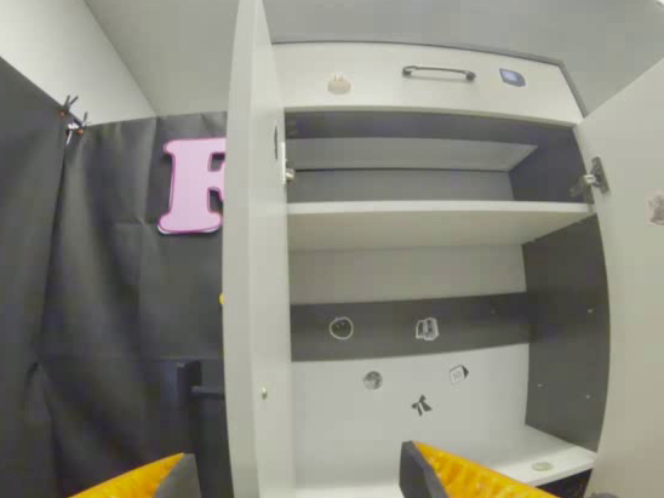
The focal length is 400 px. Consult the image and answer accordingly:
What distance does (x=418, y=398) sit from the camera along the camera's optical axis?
0.319 metres

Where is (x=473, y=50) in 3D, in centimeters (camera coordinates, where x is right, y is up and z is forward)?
(12.0, 18.5, 26.5)

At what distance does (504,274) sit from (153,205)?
16.30 inches

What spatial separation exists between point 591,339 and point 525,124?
19.2 centimetres

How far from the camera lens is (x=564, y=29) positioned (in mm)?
828

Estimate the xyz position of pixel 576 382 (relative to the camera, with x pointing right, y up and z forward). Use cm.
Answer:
(20.1, -11.8, 25.1)

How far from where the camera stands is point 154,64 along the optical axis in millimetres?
991

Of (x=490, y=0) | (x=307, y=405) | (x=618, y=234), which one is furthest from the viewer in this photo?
(x=490, y=0)

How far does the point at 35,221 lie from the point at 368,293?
0.433m

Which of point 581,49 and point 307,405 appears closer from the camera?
point 307,405

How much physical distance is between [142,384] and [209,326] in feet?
0.393

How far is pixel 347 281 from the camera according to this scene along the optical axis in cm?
33.4

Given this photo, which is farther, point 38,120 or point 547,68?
point 38,120

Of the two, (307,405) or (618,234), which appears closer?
(618,234)

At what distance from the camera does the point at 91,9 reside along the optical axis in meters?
0.711

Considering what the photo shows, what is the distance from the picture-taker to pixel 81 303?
15.82 inches

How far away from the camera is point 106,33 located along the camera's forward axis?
0.818 metres

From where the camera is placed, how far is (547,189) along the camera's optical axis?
30.0cm

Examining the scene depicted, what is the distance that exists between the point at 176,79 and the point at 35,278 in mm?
956

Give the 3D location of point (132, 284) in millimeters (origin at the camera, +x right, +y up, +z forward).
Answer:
(-239, -47, 420)

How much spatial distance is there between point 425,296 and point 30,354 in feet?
1.574

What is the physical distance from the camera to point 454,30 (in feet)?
2.983

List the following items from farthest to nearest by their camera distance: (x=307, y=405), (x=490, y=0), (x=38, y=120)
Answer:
(x=490, y=0) > (x=38, y=120) > (x=307, y=405)
